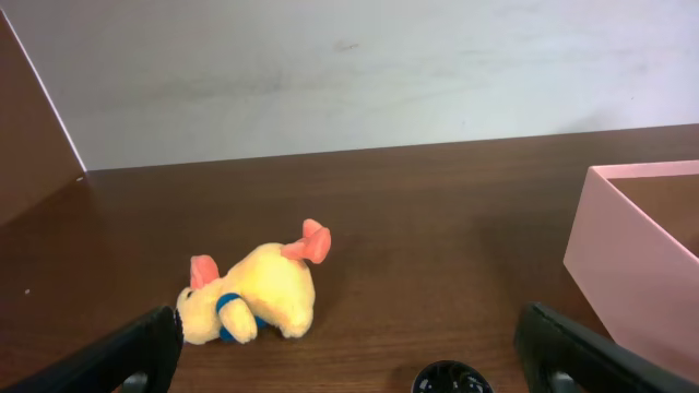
If someone wants to set a spoon beside the plush animal at (257,300) on the same side as the gripper, which side, right or left, in the camera's view should they use? right
If the gripper pulled the plush animal at (257,300) sideways toward itself, which way would the plush animal at (257,300) slide, left or right, from the camera's view? right
Which side of centre would the container at (624,257) appear on in a copy of this photo wrongly mirrored left-to-right twice, right or left? right
